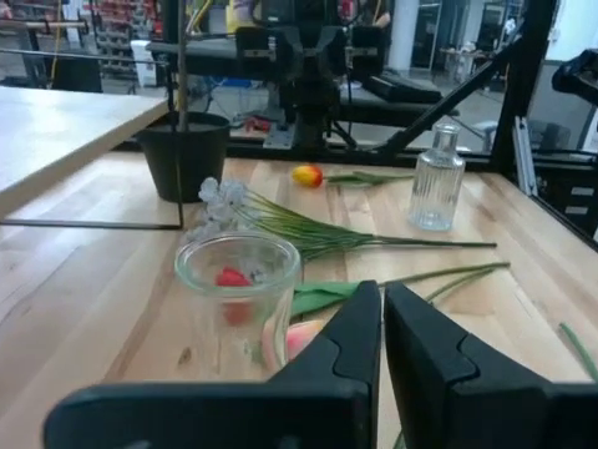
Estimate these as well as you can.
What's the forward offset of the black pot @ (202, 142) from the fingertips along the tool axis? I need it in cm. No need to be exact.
40
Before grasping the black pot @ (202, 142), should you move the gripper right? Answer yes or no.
No.
